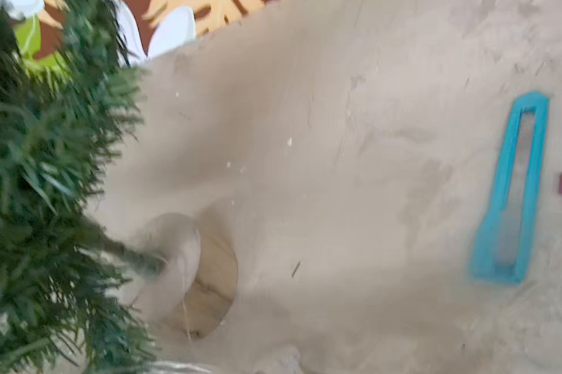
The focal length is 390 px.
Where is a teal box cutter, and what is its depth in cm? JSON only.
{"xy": [496, 273], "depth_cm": 24.5}
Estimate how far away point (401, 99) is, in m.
0.348
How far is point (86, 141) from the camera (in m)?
0.176
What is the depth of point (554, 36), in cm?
31.1
